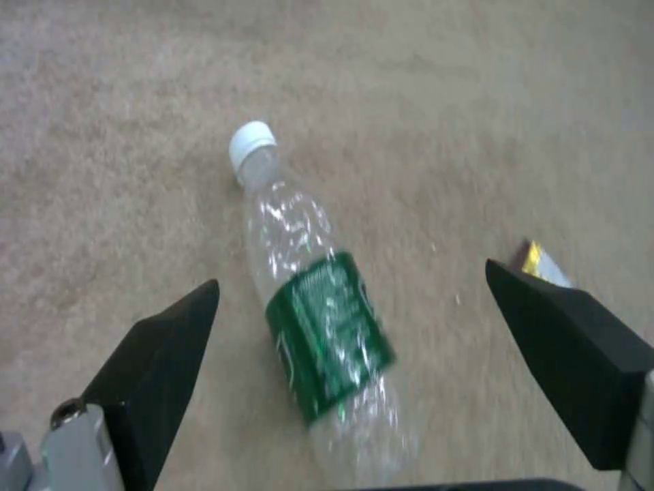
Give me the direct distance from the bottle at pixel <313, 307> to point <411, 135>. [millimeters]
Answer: 210 millimeters
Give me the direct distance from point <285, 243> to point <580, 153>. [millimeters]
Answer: 445 millimeters
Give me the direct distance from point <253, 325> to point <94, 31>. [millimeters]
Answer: 205 millimeters
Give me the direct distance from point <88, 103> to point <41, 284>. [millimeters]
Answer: 99 millimeters
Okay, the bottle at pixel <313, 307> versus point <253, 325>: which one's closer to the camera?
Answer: the bottle at pixel <313, 307>
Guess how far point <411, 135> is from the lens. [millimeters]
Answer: 331 millimeters
